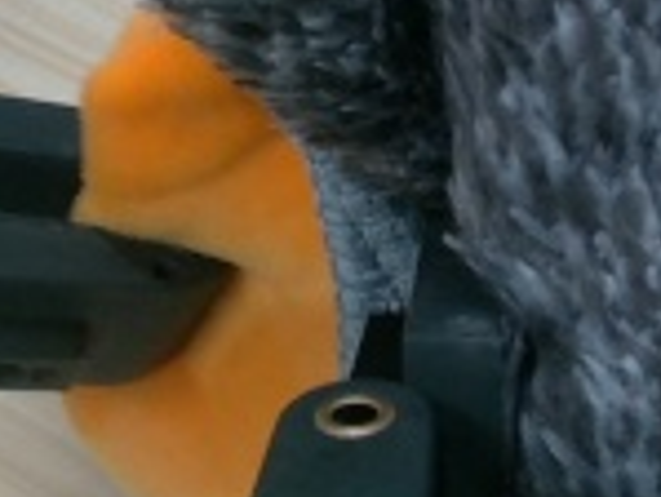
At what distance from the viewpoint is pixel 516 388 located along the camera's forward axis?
7.6 cm

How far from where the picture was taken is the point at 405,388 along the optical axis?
3.01 inches

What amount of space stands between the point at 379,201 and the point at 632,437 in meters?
0.035

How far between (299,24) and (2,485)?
171 mm

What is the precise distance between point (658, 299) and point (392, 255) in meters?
0.032

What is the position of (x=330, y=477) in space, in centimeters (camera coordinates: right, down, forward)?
(0.0, 1.5, 6.7)

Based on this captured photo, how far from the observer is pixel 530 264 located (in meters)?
0.073

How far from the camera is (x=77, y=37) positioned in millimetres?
263

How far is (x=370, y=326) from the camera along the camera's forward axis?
0.298 feet

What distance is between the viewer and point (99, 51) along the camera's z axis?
0.261 meters

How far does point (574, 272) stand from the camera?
7.2 cm

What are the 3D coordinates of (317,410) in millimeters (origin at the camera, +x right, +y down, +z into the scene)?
(-1, 12, 75)

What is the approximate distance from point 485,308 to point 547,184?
0.012 meters

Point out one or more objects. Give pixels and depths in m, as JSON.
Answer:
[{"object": "orange plush", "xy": [197, 219], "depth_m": 0.113}]

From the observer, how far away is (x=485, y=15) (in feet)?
0.232
